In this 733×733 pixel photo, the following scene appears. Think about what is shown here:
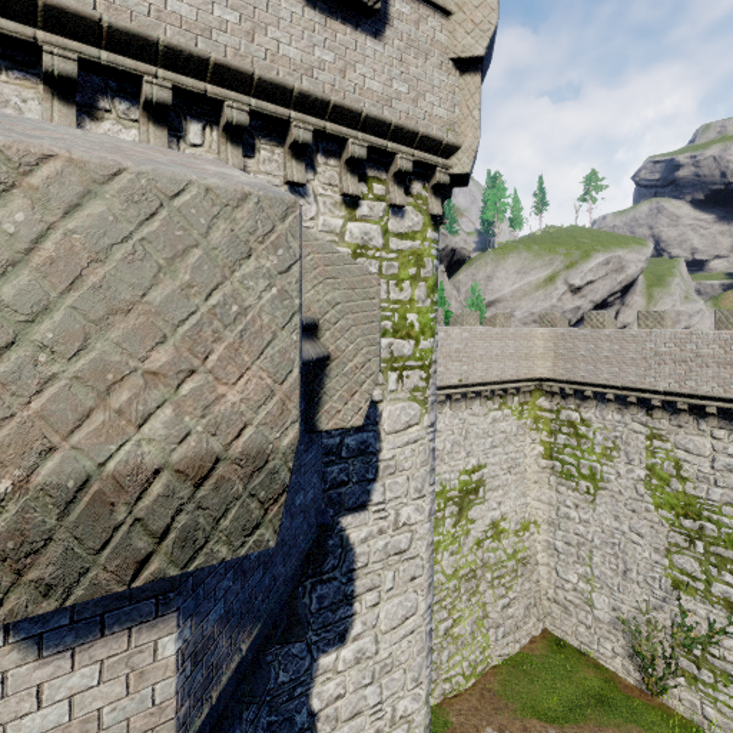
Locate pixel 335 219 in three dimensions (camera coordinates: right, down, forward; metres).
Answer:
(-0.50, -2.45, 7.40)

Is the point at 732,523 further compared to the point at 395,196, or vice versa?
the point at 732,523

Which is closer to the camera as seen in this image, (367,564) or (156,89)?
(156,89)

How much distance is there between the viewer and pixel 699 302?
64.7 m

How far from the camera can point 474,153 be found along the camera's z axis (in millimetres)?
8326

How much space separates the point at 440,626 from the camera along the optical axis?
68.1 ft

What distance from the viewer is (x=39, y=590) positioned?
6.13 ft

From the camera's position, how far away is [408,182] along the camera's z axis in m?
8.22

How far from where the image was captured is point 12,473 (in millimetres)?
1615

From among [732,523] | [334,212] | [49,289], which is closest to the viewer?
[49,289]

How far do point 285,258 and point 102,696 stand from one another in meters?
2.43

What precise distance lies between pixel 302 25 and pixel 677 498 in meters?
22.1

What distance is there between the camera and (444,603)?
21.0m

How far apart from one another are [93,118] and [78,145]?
4.58 m

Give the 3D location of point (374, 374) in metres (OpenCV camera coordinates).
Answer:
(0.10, 0.07, 5.52)

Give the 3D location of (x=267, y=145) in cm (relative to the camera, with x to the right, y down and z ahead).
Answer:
(-148, -332, 662)

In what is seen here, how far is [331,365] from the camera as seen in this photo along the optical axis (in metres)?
5.16

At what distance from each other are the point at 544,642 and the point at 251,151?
26.5 metres

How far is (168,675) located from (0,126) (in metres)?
2.85

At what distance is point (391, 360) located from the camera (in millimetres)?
8316

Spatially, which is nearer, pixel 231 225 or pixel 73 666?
pixel 231 225

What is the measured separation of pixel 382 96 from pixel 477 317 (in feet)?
69.0

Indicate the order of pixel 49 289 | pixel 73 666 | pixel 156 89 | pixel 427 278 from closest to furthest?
pixel 49 289
pixel 73 666
pixel 156 89
pixel 427 278
